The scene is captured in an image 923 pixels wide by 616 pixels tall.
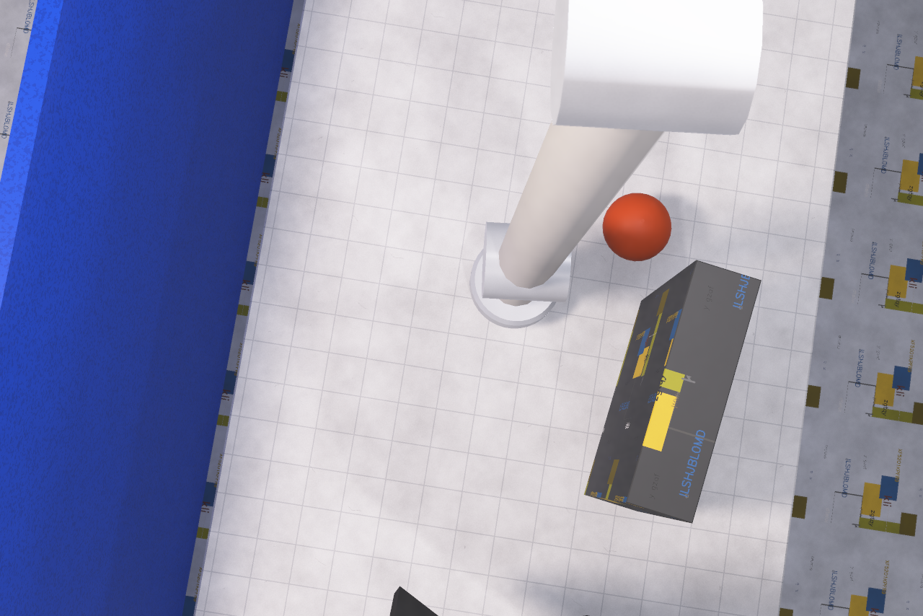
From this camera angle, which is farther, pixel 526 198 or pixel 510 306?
pixel 510 306

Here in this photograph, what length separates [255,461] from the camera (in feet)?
4.14

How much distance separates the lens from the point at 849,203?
7.207 feet

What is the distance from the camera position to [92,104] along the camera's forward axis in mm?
1155

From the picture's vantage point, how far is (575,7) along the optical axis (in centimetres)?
48.8

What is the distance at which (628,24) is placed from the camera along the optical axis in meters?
0.49

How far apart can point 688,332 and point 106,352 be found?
63.1 centimetres

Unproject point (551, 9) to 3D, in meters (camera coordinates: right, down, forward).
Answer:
(0.092, -0.304, 1.326)

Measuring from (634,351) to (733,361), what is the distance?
0.20 m

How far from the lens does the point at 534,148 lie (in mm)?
1309

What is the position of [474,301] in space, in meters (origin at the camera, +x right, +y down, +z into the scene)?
(0.013, -0.006, 1.269)

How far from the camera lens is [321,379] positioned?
1274mm

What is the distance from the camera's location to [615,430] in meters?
1.19

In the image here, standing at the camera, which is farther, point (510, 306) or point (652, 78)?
point (510, 306)

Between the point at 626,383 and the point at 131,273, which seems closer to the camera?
the point at 626,383

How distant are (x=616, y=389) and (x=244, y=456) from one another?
368mm

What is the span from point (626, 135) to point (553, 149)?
0.10m
